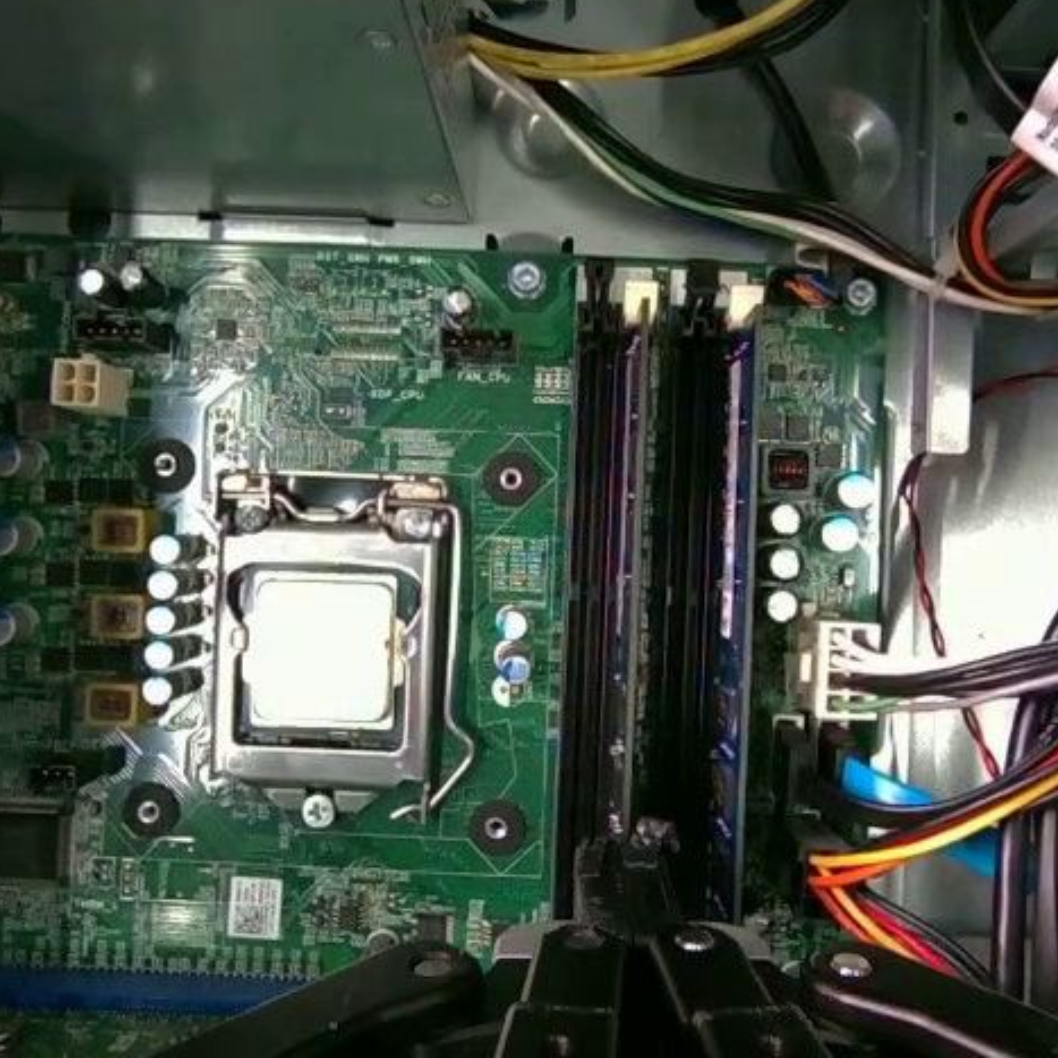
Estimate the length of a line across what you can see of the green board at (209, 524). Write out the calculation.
Physical span ~ 15.8 cm
Edges: (209, 245), (209, 970)
Apparent span = 970 - 245 = 725 px
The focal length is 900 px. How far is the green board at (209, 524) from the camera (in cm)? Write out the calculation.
Distance = focal length * physical span / apparent span = 900 * 15.8 / 725 = 19.6 cm
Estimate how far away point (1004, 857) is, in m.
0.149
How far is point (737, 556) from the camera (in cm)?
17.2
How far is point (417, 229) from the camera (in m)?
0.204
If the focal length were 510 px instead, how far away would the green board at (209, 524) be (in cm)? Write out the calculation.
Distance = focal length * physical span / apparent span = 510 * 15.8 / 725 = 11.1 cm
